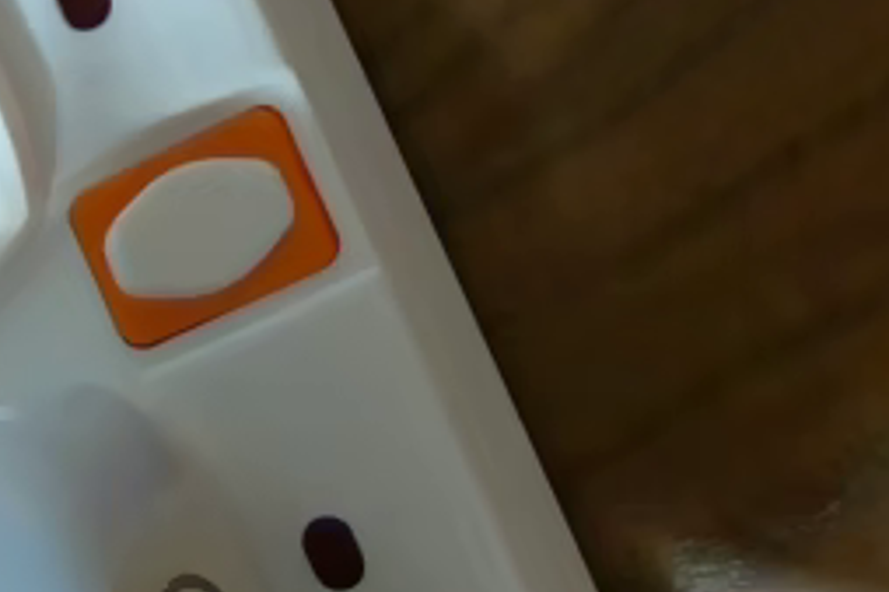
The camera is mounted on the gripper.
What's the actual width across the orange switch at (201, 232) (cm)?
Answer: Roughly 2.1 centimeters.
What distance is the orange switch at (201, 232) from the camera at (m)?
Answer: Roughly 0.102 meters.
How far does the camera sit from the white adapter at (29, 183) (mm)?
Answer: Roughly 101 millimeters.
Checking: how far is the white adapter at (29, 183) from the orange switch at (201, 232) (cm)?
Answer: Roughly 1.6 centimeters.
